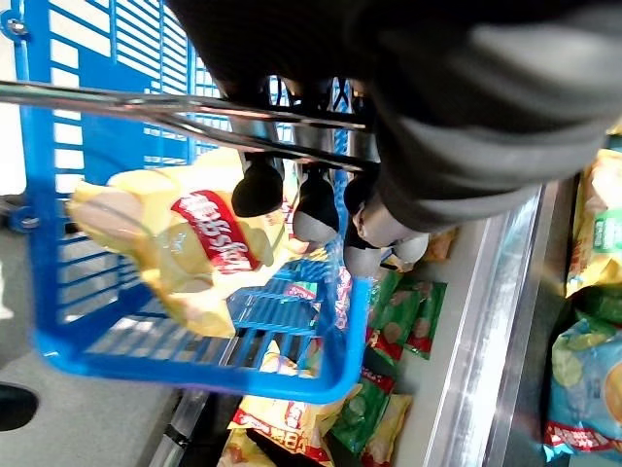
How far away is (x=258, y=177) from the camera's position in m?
0.120

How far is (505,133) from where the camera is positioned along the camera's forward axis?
50mm

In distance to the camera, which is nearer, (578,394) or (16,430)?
(578,394)

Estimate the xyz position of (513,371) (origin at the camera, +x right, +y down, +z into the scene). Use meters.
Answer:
(0.184, 0.112, 0.287)

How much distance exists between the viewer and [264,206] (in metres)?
0.122

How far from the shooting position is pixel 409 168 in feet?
0.210

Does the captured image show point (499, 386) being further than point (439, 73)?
Yes

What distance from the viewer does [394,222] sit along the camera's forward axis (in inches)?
3.61

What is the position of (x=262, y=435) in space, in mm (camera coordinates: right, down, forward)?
(-100, 327, 544)

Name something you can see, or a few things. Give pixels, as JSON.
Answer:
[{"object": "basket", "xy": [199, 364]}]

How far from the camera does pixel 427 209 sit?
0.237 feet

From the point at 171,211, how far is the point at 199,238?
2.3 cm

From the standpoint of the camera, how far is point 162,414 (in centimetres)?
63.8

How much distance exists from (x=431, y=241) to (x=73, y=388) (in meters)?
0.793

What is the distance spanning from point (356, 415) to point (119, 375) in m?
0.485

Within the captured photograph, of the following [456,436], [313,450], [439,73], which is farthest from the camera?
[313,450]

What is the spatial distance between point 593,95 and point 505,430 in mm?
321

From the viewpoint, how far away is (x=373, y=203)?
0.096 meters
